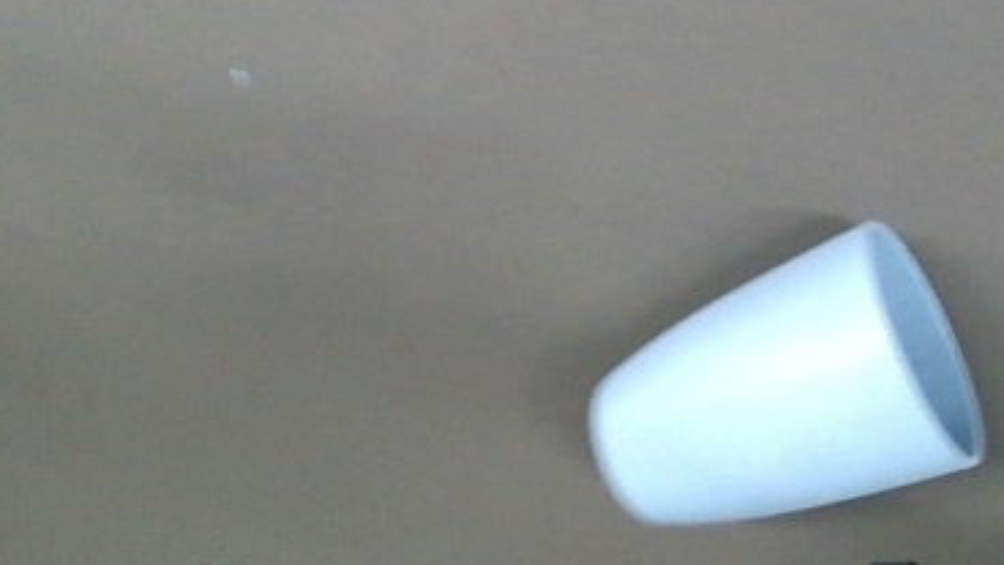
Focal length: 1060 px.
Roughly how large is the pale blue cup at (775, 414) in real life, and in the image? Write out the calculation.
Real span ≈ 12.1 cm
Endpoints: (615, 495), (950, 328)
Apparent span = sqrt((950 - 615)^2 + (495 - 328)^2) = 374 px
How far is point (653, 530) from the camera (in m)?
0.396
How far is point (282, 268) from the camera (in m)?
0.416
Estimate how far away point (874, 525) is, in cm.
37.3
